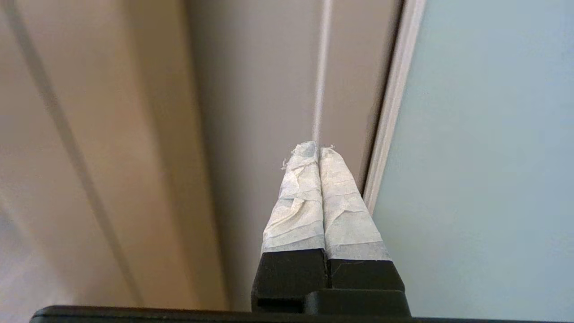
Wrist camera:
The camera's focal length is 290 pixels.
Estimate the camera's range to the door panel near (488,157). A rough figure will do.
roughly 0.24 metres

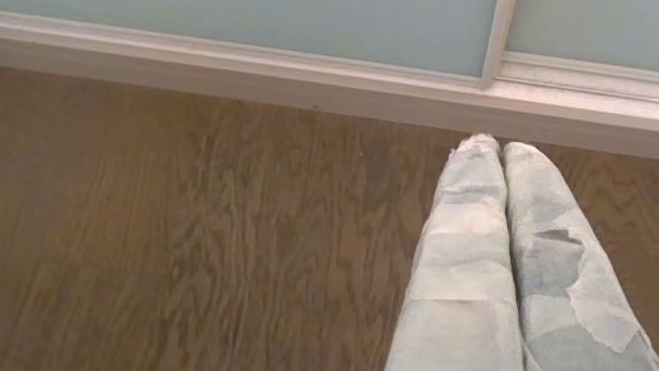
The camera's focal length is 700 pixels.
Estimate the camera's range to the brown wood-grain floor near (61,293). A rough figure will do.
roughly 0.76 metres

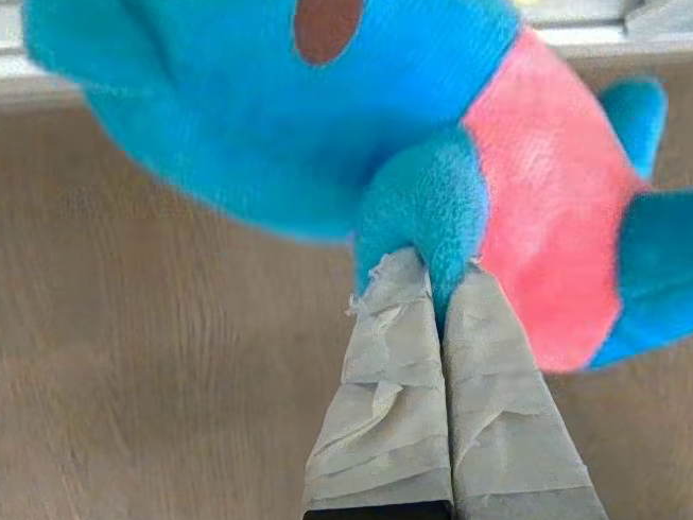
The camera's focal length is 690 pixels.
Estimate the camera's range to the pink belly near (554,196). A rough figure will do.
roughly 0.15 metres

